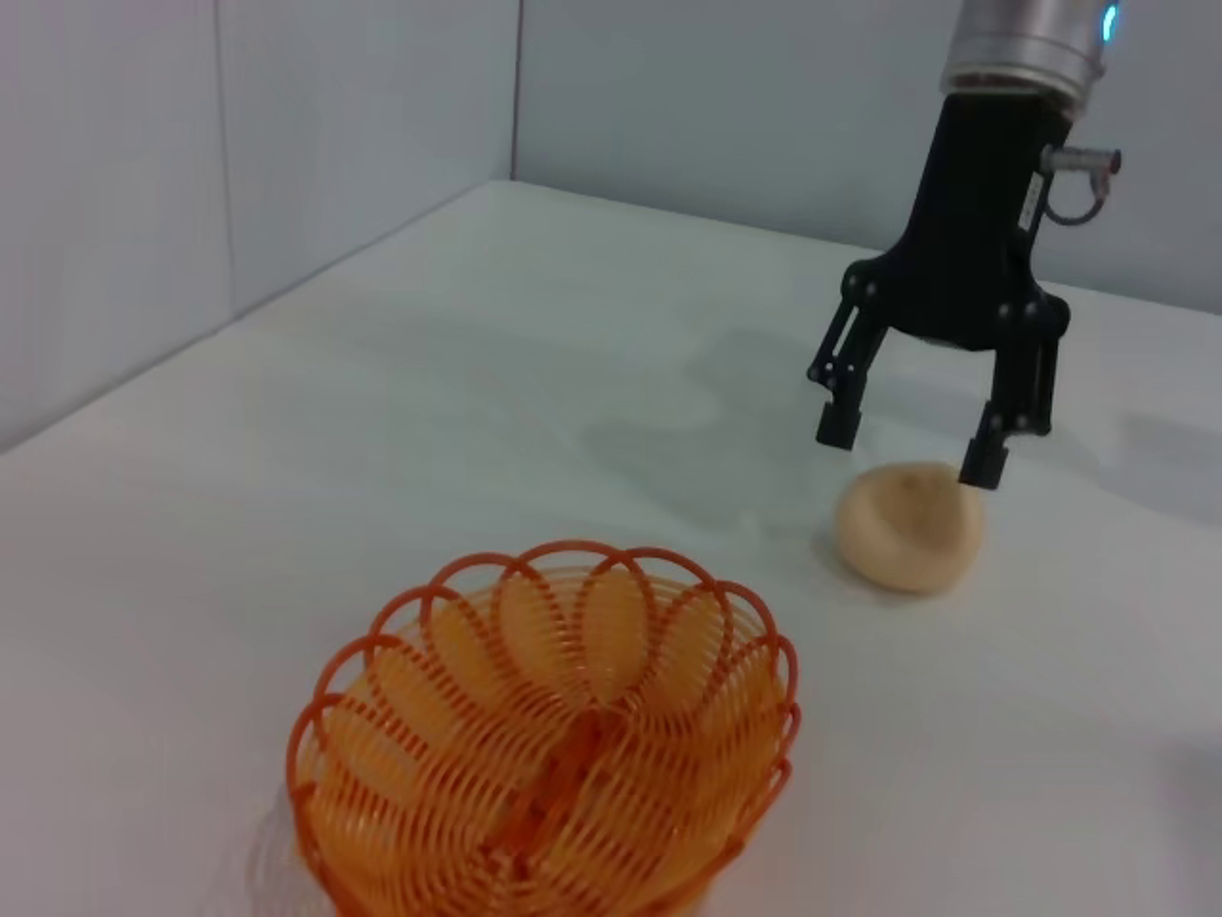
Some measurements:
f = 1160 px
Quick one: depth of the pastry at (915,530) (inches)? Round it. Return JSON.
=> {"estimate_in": 19}
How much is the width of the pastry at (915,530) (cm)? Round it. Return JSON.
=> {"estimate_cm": 6}
